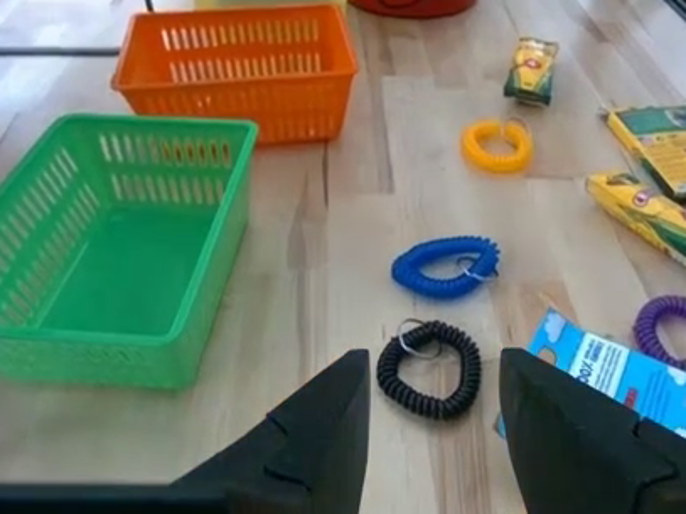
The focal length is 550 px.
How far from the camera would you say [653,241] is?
30.8 centimetres

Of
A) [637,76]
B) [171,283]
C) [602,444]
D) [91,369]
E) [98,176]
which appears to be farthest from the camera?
[637,76]

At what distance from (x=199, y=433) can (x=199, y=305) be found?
5.7cm

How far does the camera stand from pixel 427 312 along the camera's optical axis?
0.285m

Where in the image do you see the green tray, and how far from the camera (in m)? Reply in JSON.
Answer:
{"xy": [81, 246], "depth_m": 0.319}

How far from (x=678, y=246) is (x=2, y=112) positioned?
0.478m

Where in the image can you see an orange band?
(496,144)

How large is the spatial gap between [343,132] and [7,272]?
0.230 meters

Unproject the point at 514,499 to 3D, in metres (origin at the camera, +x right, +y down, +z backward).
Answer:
(0.071, 0.100, -0.215)

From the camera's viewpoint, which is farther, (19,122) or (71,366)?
(19,122)

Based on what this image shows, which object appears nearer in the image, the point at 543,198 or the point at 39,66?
the point at 543,198

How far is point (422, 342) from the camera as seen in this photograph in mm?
265

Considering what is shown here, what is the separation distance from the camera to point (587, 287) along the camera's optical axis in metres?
0.292

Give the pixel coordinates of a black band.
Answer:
[428, 369]

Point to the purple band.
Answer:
(683, 334)

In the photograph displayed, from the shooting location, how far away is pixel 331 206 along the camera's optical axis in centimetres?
34.6

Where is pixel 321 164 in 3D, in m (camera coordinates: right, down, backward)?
(-0.014, -0.063, -0.378)

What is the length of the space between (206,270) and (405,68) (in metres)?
0.309

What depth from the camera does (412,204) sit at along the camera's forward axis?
1.133ft

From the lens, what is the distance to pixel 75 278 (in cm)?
30.5

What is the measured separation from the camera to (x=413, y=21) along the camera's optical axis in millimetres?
540
